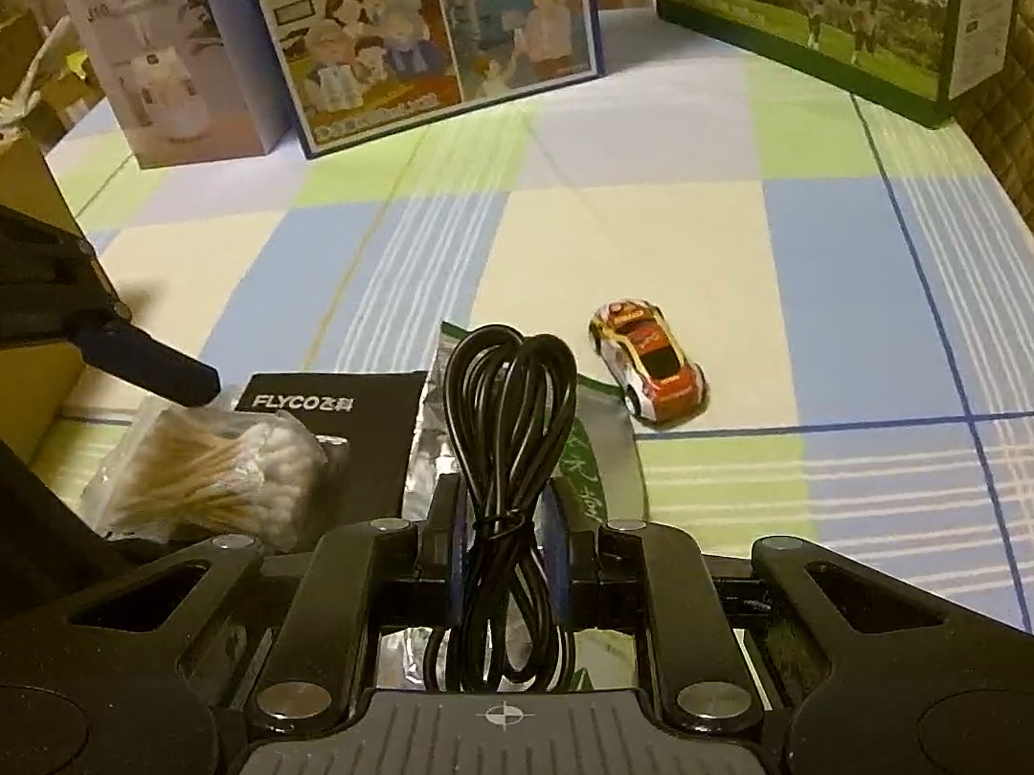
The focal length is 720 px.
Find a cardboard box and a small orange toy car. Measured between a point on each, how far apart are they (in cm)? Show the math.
Cardboard box: at (167, 20), depth ≈ 43.1 cm
Small orange toy car: at (661, 384), depth ≈ 27.0 cm
Gap in the image plane ≈ 37.7 cm
Depth gap = 43.1 - 27.0 = 16.1 cm
Total distance = √(gap in the image plane² + depth gap²) = √(37.7² + 16.1²) = 41.0 cm
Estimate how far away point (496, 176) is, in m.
0.429
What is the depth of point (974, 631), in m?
0.061
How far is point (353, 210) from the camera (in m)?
0.429
